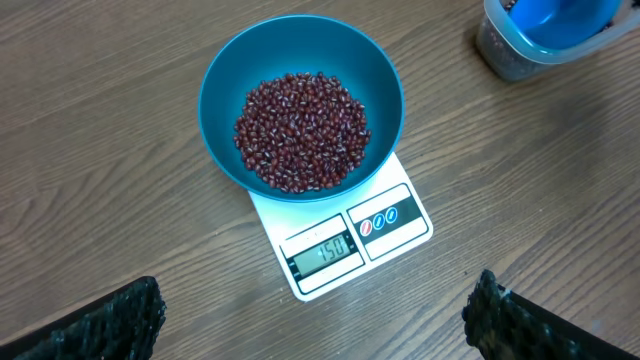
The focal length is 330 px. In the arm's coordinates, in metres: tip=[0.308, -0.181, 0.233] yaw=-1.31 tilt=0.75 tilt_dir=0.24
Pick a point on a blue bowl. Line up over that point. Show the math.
Blue bowl: pixel (216, 100)
Spot straight below the gripper: (313, 284)
Gap right in the image ≈ -0.089 m
Gap up in the image ≈ 0.154 m
Image right, in the arm's axes = (cos(yaw), sin(yaw)) = (cos(-1.31), sin(-1.31)) = (0.258, -0.966)
Image up, in the arm's axes = (-sin(yaw), cos(yaw)) = (0.966, 0.258)
Move = gap right · image right + gap up · image up = -0.089 · (0.258, -0.966) + 0.154 · (0.966, 0.258) = (0.126, 0.126) m
Target = tip + move = (0.308, -0.181) + (0.126, 0.126) = (0.434, -0.055) m
Distance to move = √(0.126² + 0.126²) = 0.178 m
Lined up already (within 0.02 m)? 0.178 ≥ 0.02, so no
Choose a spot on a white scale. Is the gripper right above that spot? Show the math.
White scale: pixel (401, 216)
Spot straight below the gripper: (313, 284)
Gap right in the image ≈ 0.087 m
Gap up in the image ≈ 0.066 m
Image right, in the arm's axes = (cos(yaw), sin(yaw)) = (cos(-1.31), sin(-1.31)) = (0.258, -0.966)
Image up, in the arm's axes = (-sin(yaw), cos(yaw)) = (0.966, 0.258)
Move = gap right · image right + gap up · image up = 0.087 · (0.258, -0.966) + 0.066 · (0.966, 0.258) = (0.086, -0.067) m
Target = tip + move = (0.308, -0.181) + (0.086, -0.067) = (0.394, -0.248) m
Distance to move = √(0.086² + (-0.067)²) = 0.109 m
Lined up (within 0.02 m)? 0.109 ≥ 0.02, so no
